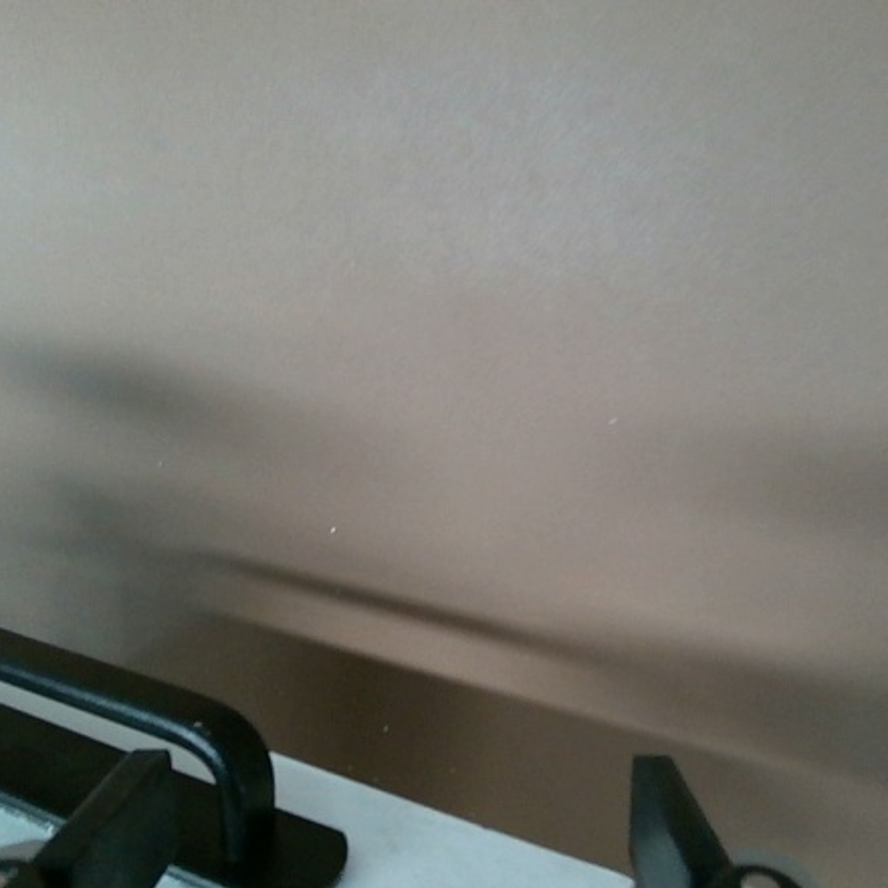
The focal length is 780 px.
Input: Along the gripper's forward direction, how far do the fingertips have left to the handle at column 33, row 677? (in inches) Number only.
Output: 1.3
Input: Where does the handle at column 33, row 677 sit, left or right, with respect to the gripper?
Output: left
